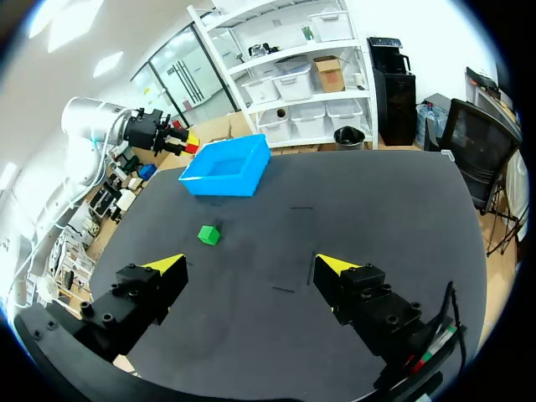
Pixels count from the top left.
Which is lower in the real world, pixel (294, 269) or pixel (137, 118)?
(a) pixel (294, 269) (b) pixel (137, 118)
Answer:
(a) pixel (294, 269)
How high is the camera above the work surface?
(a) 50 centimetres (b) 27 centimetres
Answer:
(b) 27 centimetres
